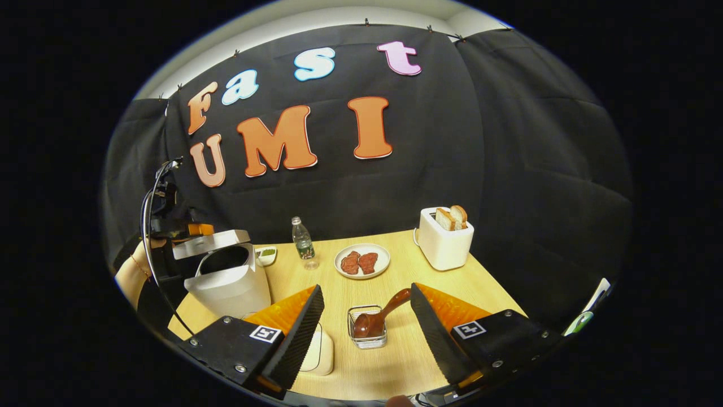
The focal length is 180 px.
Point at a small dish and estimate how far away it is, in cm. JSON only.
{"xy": [365, 247], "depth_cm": 73.0}
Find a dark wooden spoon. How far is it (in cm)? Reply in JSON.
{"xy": [370, 321], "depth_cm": 30.9}
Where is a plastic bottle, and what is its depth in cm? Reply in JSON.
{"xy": [300, 233], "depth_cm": 60.1}
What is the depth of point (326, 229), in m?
0.87
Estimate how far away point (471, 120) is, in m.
0.66
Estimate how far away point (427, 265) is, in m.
0.58
